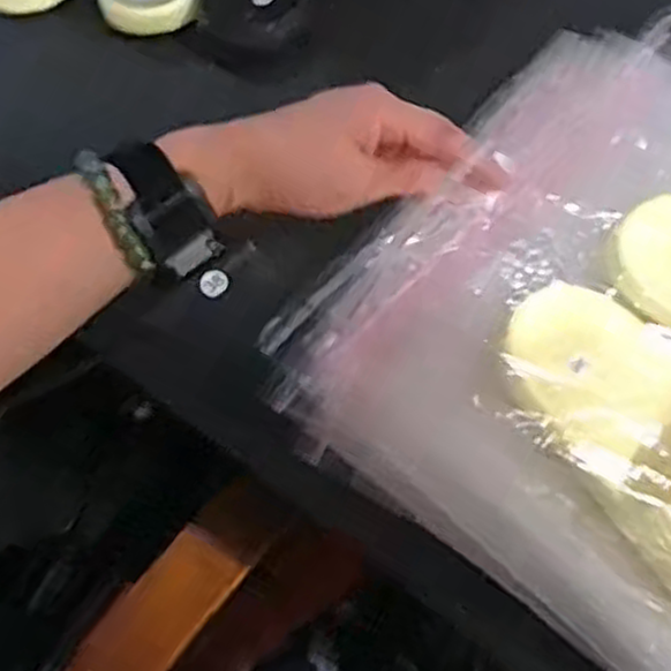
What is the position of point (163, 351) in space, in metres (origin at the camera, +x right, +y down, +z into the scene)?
(-0.146, 0.009, 0.779)

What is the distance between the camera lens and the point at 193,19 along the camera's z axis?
675mm

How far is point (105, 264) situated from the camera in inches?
15.79

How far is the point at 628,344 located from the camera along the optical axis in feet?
1.494

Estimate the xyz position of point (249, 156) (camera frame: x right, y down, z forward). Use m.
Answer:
(-0.041, -0.090, 0.420)

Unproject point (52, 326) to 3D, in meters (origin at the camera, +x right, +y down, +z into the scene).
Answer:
(-0.125, -0.007, 0.406)

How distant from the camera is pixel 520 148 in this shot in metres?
0.519

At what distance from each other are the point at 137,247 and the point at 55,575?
44.9 centimetres

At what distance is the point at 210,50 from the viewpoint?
0.683 m

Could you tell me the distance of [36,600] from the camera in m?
0.756

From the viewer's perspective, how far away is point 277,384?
513mm

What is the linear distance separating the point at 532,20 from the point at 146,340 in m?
0.435

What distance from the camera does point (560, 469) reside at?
438 millimetres

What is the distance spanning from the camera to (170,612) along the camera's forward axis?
0.635 m
